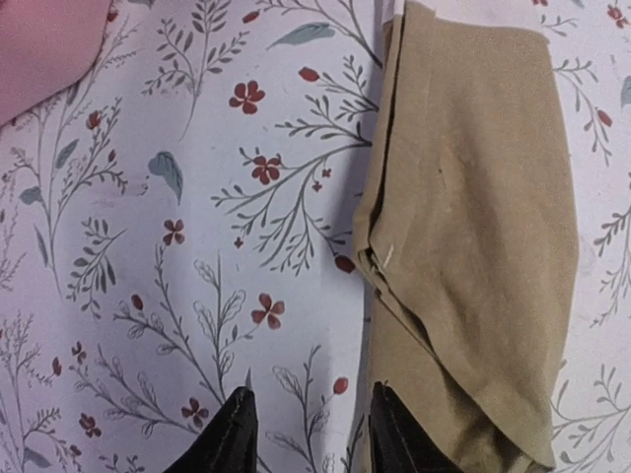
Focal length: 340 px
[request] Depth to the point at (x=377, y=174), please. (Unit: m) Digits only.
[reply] 0.119
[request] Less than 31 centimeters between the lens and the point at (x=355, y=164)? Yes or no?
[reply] yes
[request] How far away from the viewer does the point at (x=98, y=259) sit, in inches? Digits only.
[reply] 5.7
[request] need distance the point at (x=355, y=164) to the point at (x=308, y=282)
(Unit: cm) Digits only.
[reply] 5.0
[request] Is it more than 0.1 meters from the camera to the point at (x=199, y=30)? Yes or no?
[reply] yes
